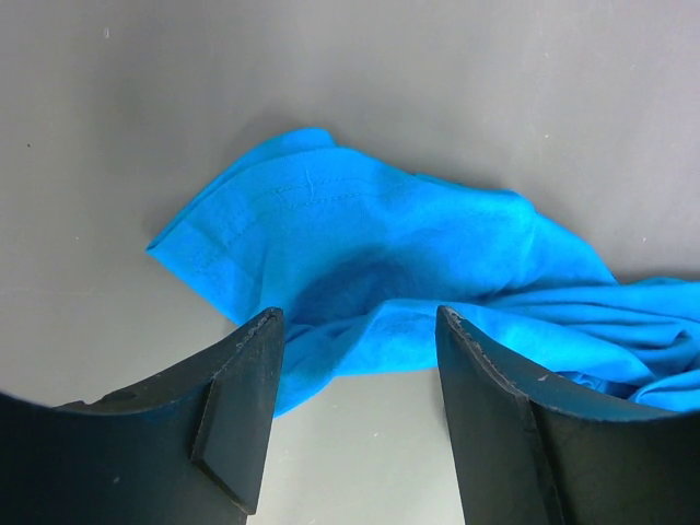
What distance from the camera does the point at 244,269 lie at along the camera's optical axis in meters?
0.178

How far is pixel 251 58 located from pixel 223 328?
11.0cm

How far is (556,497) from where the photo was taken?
62 mm

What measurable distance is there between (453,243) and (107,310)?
0.147m

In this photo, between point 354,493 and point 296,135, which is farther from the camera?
point 354,493

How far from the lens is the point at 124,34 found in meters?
0.142

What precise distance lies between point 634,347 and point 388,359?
15.6cm

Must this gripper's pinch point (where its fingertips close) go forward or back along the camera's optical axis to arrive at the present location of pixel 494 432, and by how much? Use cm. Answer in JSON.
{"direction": "back", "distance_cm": 6.7}

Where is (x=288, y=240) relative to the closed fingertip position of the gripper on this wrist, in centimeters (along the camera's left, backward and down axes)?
(2.6, -0.7, -2.8)

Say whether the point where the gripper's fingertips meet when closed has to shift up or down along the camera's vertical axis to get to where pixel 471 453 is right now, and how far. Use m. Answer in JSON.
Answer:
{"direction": "down", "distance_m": 0.026}

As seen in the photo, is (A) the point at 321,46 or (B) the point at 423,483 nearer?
(A) the point at 321,46

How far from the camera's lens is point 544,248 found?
21.3 cm

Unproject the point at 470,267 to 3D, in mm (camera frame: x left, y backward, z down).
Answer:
(-54, -201, 2)

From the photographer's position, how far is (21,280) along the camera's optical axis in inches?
6.04

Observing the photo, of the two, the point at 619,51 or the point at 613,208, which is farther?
the point at 613,208

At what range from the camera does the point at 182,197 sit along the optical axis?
0.537 ft

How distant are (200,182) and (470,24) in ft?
0.432

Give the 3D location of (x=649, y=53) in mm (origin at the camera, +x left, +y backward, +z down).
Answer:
(-153, -220, -109)

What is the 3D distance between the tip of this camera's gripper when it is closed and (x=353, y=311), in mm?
45

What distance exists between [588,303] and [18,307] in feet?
0.862

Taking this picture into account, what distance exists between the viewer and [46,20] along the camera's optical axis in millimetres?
134

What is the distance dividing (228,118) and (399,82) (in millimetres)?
72

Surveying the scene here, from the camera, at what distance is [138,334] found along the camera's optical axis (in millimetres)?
174

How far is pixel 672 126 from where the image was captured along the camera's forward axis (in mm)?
241

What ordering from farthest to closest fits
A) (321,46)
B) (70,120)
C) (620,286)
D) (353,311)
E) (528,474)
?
(620,286), (353,311), (321,46), (70,120), (528,474)

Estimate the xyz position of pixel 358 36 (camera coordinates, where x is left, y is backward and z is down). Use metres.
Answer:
(-0.001, -0.168, -0.089)

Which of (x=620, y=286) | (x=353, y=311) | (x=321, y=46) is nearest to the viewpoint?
(x=321, y=46)
